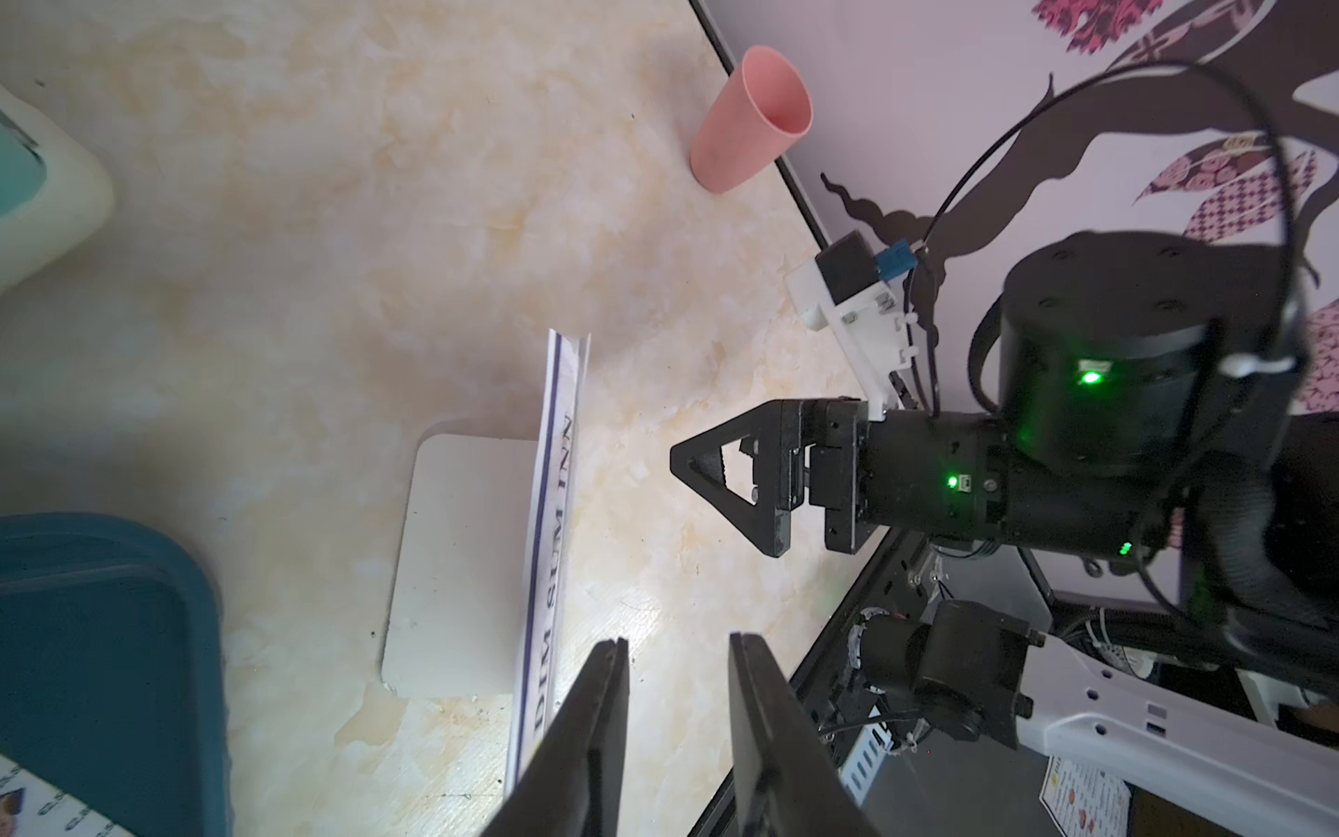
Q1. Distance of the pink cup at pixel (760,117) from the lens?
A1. approximately 380 millimeters

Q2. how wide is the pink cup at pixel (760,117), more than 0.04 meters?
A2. yep

